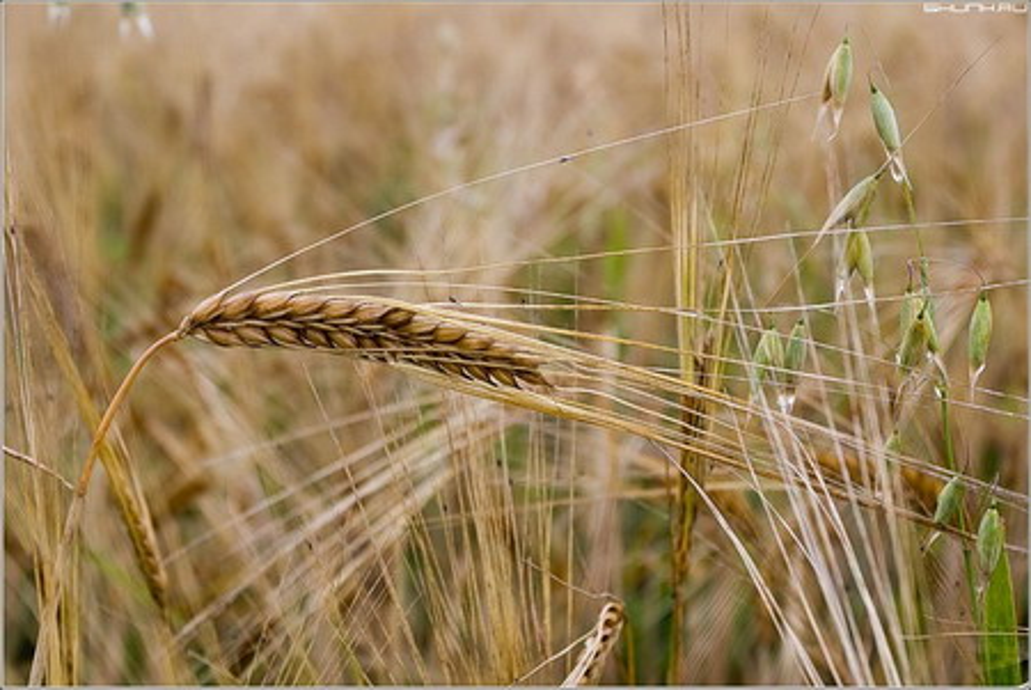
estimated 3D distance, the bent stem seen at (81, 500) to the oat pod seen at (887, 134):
20.3 cm
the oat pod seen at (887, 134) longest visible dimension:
2.4 cm
